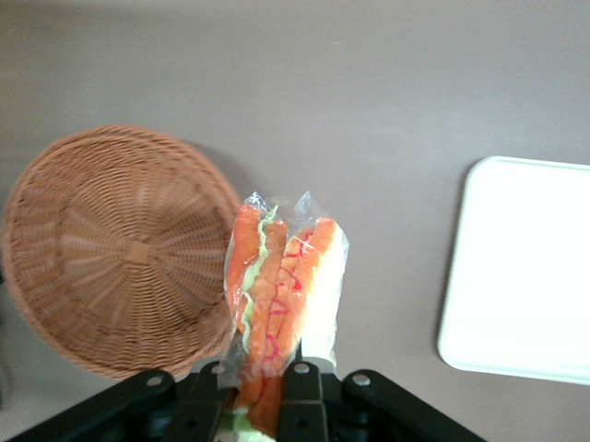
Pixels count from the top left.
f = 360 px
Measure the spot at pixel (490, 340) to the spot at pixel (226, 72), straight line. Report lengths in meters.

0.461

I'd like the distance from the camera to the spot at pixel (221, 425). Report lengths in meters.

0.091

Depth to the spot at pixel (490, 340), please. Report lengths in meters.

0.448

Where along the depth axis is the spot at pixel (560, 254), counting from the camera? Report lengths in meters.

0.430

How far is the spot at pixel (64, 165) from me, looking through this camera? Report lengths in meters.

0.397

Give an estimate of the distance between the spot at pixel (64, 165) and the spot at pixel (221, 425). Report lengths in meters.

0.408

